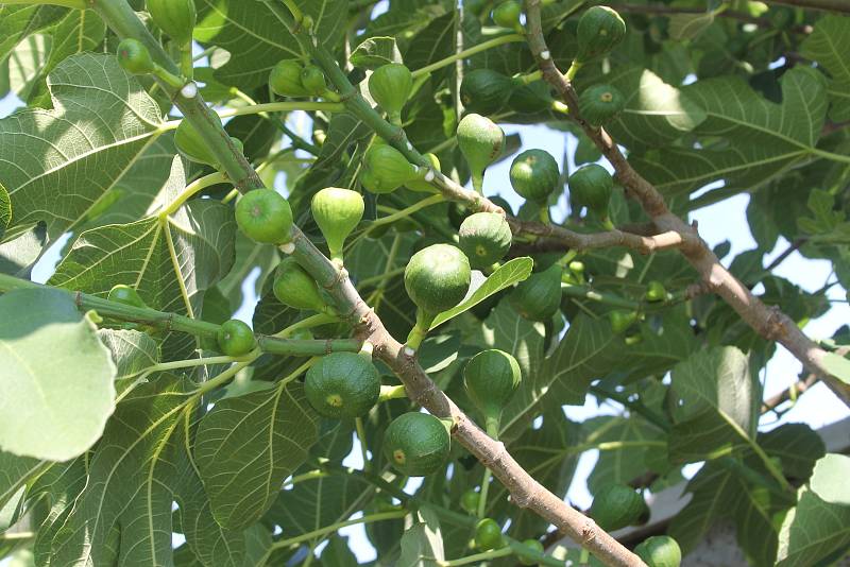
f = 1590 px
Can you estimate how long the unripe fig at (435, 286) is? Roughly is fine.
0.05 metres

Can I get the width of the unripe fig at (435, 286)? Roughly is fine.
0.03 metres

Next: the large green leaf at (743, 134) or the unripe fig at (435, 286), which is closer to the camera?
the unripe fig

